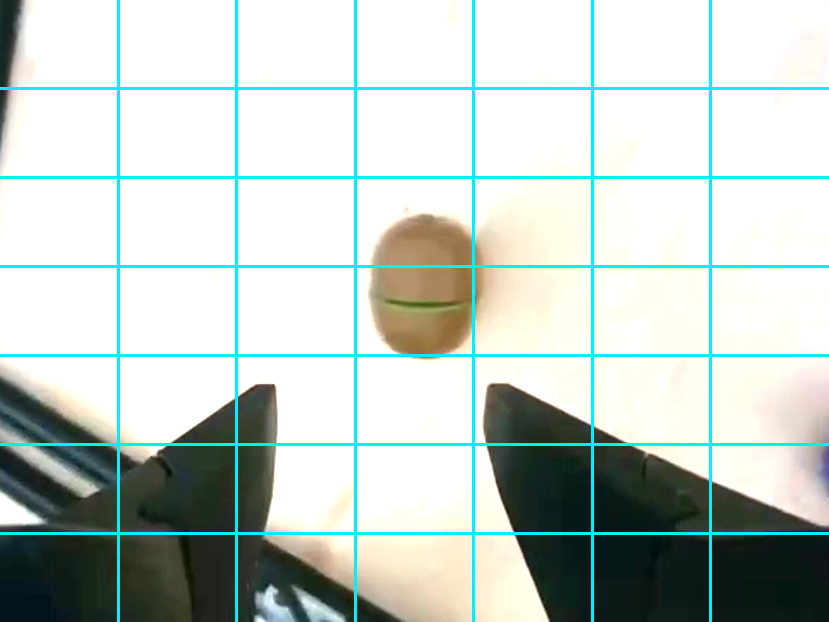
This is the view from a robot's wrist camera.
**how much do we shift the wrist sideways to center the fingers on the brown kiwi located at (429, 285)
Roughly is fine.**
30 mm to the right

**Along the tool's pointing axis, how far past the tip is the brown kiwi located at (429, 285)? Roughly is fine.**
roughly 134 mm

